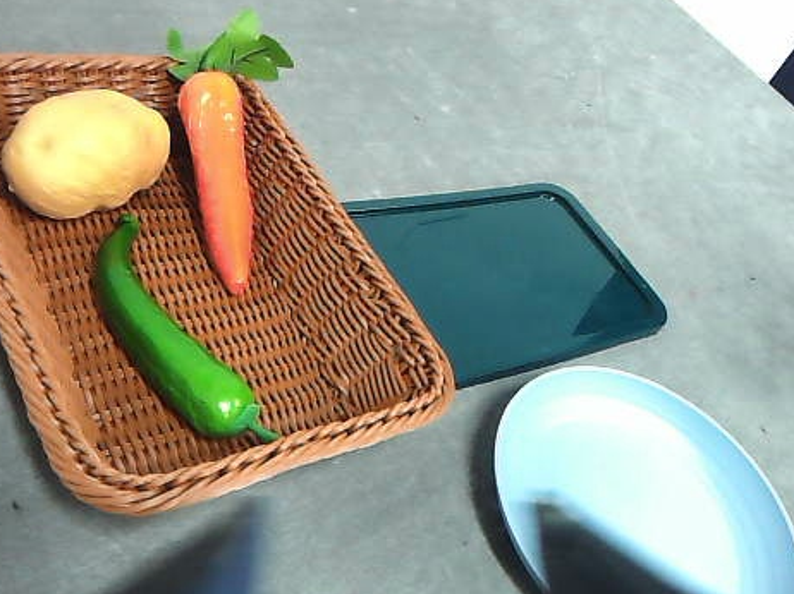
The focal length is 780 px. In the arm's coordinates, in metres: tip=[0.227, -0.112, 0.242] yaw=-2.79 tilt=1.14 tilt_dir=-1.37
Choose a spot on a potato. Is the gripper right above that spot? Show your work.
Potato: at (86, 153)
Going straight down, the gripper lands: below the image
Gap right in the image: about -0.123 m
Gap up in the image: about 0.298 m
Image right, in the arm's axes = (cos(yaw), sin(yaw)) = (cos(-2.79), sin(-2.79)) = (-0.939, -0.344)
Image up, in the arm's axes = (-sin(yaw), cos(yaw)) = (0.344, -0.939)
Move = gap right * image right + gap up * image up = -0.123 * (-0.939, -0.344) + 0.298 * (0.344, -0.939) = (0.218, -0.238) m
Target = tip + move = (0.227, -0.112) + (0.218, -0.238) = (0.445, -0.350) m
Distance to move = sqrt(0.218^2 + (-0.238)^2) = 0.323 m
Lined up (within 0.02 m)? 0.323 >= 0.02, so no
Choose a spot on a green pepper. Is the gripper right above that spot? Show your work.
Green pepper: at (167, 340)
Going straight down, the gripper lands: below the image
Gap right in the image: about -0.060 m
Gap up in the image: about 0.200 m
Image right, in the arm's axes = (cos(yaw), sin(yaw)) = (cos(-2.79), sin(-2.79)) = (-0.939, -0.344)
Image up, in the arm's axes = (-sin(yaw), cos(yaw)) = (0.344, -0.939)
Move = gap right * image right + gap up * image up = -0.060 * (-0.939, -0.344) + 0.200 * (0.344, -0.939) = (0.125, -0.167) m
Target = tip + move = (0.227, -0.112) + (0.125, -0.167) = (0.352, -0.279) m
Distance to move = sqrt(0.125^2 + (-0.167)^2) = 0.209 m
Lined up (within 0.02 m)? 0.209 >= 0.02, so no
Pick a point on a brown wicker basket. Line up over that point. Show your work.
Brown wicker basket: at (390, 316)
Going straight down, the gripper lands: below the image
Gap right in the image: about 0.050 m
Gap up in the image: about 0.235 m
Image right, in the arm's axes = (cos(yaw), sin(yaw)) = (cos(-2.79), sin(-2.79)) = (-0.939, -0.344)
Image up, in the arm's axes = (-sin(yaw), cos(yaw)) = (0.344, -0.939)
Move = gap right * image right + gap up * image up = 0.050 * (-0.939, -0.344) + 0.235 * (0.344, -0.939) = (0.034, -0.238) m
Target = tip + move = (0.227, -0.112) + (0.034, -0.238) = (0.261, -0.350) m
Distance to move = sqrt(0.034^2 + (-0.238)^2) = 0.240 m
Lined up already (within 0.02 m)? 0.240 >= 0.02, so no
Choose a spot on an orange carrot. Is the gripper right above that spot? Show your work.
Orange carrot: at (219, 155)
Going straight down, the gripper lands: below the image
Gap right in the image: about -0.058 m
Gap up in the image: about 0.339 m
Image right, in the arm's axes = (cos(yaw), sin(yaw)) = (cos(-2.79), sin(-2.79)) = (-0.939, -0.344)
Image up, in the arm's axes = (-sin(yaw), cos(yaw)) = (0.344, -0.939)
Move = gap right * image right + gap up * image up = -0.058 * (-0.939, -0.344) + 0.339 * (0.344, -0.939) = (0.171, -0.298) m
Target = tip + move = (0.227, -0.112) + (0.171, -0.298) = (0.398, -0.410) m
Distance to move = sqrt(0.171^2 + (-0.298)^2) = 0.344 m
Lined up (within 0.02 m)? 0.344 >= 0.02, so no
